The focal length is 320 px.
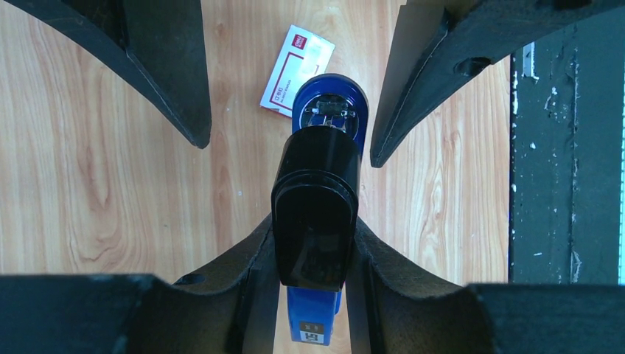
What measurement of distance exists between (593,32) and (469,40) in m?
0.34

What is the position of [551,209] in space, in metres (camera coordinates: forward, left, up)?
(0.308, -0.228, -0.029)

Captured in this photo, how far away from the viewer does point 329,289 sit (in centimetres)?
12.4

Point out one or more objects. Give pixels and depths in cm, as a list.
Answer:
- black rail (563, 185): 30.7 cm

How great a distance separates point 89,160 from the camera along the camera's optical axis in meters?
0.25

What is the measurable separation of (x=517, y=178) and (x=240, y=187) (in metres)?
0.26

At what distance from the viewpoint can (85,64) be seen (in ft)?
0.79

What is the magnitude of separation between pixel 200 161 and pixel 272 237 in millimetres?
174

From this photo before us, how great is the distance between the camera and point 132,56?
0.09 meters

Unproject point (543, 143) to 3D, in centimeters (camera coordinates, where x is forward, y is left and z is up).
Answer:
(30.2, -21.6, 3.5)

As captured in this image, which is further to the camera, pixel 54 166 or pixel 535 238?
pixel 535 238

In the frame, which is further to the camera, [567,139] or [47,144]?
[567,139]

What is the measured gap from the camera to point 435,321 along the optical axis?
0.05 m

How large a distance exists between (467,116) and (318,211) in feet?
0.82

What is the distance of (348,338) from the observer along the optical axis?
0.29 metres

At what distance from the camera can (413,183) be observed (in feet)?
0.94

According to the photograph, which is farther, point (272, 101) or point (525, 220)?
point (525, 220)

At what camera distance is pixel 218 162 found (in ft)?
0.85
